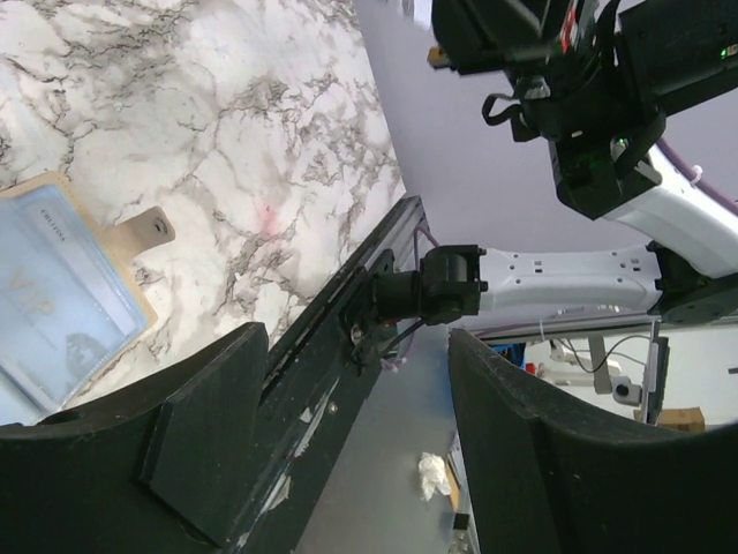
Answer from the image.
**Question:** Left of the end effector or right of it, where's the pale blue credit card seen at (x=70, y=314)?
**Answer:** left

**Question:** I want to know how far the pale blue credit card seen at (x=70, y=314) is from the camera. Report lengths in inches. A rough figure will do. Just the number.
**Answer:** 9

